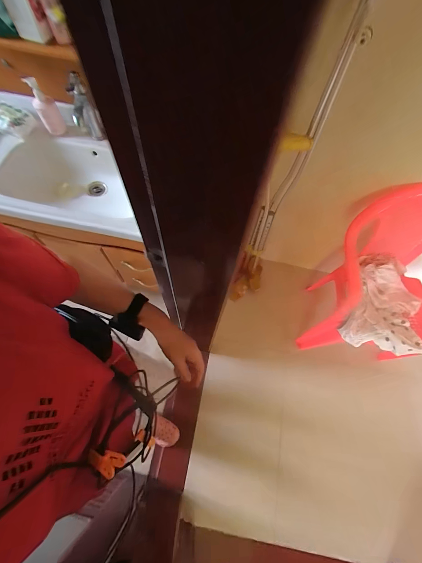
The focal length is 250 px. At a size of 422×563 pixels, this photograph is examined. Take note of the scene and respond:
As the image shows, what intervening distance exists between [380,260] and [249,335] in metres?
0.77

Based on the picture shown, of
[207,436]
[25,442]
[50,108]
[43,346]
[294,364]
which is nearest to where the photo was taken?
[25,442]

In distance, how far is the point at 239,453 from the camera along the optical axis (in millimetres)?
1246

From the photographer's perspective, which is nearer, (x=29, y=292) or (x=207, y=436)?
(x=29, y=292)

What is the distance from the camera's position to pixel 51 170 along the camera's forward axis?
38.26 inches

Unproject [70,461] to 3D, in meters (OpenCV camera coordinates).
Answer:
(-0.185, 0.238, 0.334)

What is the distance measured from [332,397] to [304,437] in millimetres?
273

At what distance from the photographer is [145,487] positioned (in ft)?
3.60

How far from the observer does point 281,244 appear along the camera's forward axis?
1.73 m

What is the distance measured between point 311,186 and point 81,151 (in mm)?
1342

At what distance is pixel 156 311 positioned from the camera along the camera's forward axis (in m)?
0.47

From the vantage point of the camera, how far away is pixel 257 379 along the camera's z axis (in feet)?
4.38

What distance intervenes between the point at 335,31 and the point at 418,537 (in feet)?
6.73

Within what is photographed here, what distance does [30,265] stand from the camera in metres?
0.28

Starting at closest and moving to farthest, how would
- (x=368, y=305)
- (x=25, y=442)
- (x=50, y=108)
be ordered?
(x=25, y=442)
(x=50, y=108)
(x=368, y=305)

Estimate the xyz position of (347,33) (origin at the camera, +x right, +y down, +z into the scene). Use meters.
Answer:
(0.326, -0.591, 0.602)

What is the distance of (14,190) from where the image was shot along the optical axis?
0.99 m

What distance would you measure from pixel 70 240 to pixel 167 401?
0.85m

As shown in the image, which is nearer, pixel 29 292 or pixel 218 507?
pixel 29 292

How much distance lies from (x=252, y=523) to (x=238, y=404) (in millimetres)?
474

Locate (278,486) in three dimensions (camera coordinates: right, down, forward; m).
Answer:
(0.317, 0.956, 1.181)

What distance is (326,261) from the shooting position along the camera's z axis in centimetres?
154.0
